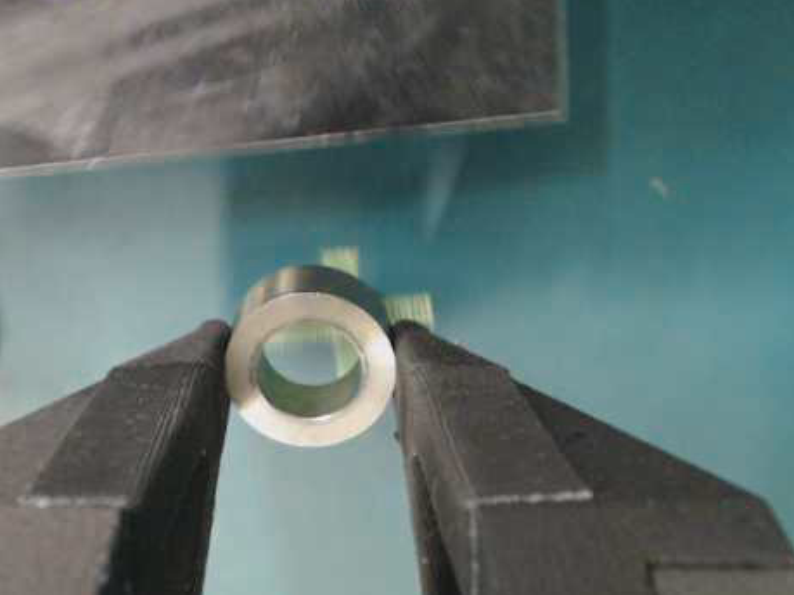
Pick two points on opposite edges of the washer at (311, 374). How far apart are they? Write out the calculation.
True span ≈ 2.6 cm
Endpoints: (311, 267), (311, 445)
Span in the image = 445 − 267 = 178 px
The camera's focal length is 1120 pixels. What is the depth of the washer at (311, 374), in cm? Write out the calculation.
Depth = focal length × true span ÷ span in the image = 1120 × 2.6 ÷ 178 = 16.4 cm
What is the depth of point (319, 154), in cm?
16.6
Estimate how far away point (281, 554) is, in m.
0.199
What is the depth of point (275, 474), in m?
0.192
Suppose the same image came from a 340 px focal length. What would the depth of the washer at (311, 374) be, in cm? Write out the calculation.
Depth = focal length × true span ÷ span in the image = 340 × 2.6 ÷ 178 = 5.0 cm
